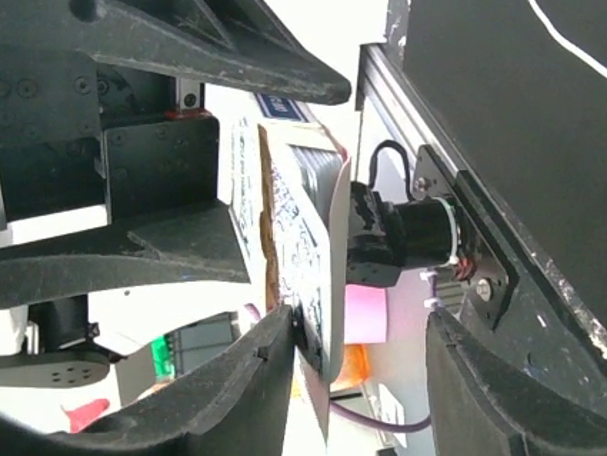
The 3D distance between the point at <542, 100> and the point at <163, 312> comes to 34.0 cm.
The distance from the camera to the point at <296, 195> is 13.6 cm.
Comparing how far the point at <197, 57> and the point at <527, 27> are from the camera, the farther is the point at <527, 27>.
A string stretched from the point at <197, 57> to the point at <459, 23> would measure 35.2 cm.
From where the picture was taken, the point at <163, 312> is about 48.4 cm away.
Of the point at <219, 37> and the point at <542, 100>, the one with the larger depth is the point at <542, 100>.
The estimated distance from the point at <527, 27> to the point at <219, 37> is 26.2 cm.
